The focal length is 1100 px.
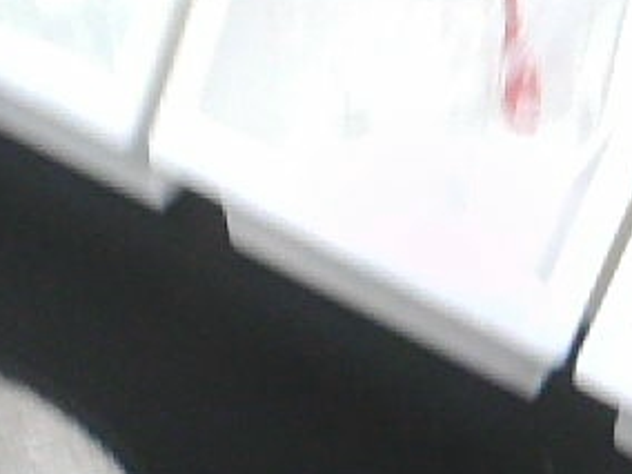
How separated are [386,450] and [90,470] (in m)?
0.12

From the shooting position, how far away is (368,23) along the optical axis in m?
0.41

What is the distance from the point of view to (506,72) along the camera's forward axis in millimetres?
449

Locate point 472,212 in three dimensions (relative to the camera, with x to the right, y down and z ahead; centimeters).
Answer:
(6.1, -1.0, 42.4)

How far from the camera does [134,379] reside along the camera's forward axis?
37.9 centimetres

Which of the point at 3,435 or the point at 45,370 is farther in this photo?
the point at 45,370

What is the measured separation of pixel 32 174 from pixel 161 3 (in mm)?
111

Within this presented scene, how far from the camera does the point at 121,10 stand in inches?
19.82

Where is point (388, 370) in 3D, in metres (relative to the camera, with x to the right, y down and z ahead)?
(0.025, 0.046, 0.379)

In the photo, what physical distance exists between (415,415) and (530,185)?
11.4 centimetres

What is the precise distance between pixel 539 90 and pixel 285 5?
0.13 metres

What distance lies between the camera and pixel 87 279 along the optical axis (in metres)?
0.41

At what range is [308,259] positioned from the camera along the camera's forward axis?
0.40 m

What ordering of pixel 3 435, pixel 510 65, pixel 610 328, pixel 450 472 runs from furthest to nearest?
pixel 510 65 > pixel 450 472 > pixel 610 328 > pixel 3 435

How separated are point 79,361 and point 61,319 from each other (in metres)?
0.02

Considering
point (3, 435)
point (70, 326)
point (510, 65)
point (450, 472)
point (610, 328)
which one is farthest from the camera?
point (510, 65)

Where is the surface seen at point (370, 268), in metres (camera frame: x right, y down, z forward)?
(0.017, 0.010, 0.342)

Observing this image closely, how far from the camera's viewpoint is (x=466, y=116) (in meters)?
0.44

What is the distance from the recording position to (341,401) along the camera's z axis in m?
0.37

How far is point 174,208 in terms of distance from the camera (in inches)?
17.02

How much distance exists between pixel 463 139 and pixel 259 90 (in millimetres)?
99

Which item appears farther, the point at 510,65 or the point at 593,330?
the point at 510,65
